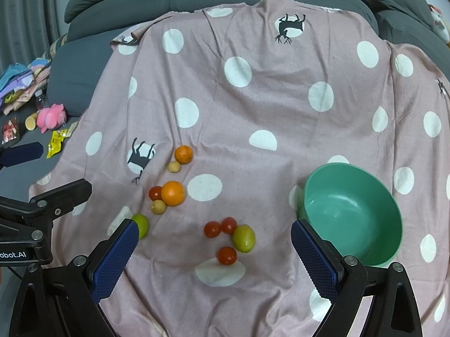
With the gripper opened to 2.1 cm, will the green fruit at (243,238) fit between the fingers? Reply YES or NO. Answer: NO
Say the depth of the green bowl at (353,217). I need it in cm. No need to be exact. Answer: 30 cm
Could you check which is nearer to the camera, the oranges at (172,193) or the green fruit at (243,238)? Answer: the green fruit
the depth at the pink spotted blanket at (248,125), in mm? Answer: 454 mm
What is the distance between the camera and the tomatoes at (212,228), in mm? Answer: 287 mm
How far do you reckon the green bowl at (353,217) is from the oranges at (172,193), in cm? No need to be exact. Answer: 35 cm
